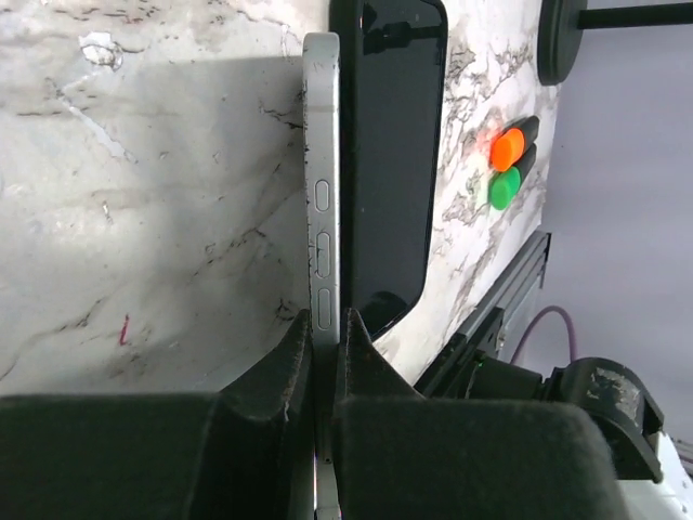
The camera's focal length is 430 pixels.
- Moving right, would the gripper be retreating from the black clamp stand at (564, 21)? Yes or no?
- no
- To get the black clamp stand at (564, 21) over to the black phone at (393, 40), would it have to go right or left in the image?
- left
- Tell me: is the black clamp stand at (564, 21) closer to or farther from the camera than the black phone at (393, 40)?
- farther
